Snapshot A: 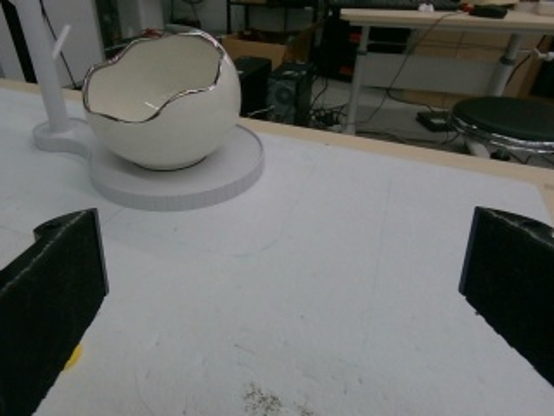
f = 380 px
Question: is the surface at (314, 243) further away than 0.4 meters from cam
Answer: No

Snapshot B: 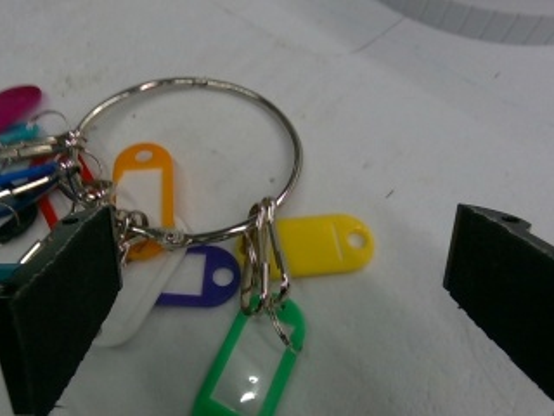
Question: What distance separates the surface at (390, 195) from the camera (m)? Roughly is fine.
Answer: 0.15 meters

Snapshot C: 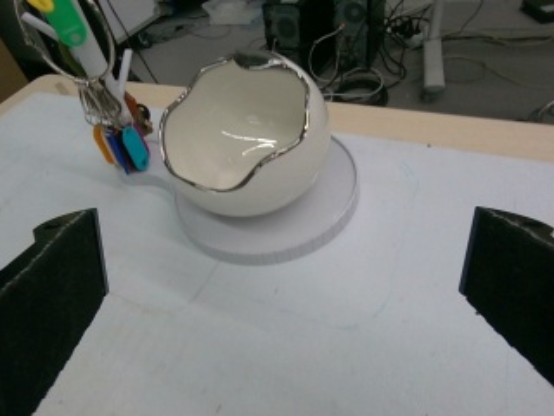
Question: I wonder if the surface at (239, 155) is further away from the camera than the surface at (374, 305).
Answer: Yes

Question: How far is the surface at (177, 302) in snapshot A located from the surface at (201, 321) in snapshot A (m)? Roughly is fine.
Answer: 0.02 meters

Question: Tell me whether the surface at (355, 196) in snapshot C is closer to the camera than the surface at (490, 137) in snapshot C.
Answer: Yes

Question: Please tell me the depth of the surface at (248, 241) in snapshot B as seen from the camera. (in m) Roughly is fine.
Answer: 0.13 meters

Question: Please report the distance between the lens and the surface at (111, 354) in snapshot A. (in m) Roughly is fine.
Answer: 0.19 meters

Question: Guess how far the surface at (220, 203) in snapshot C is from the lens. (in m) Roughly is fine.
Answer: 0.27 meters

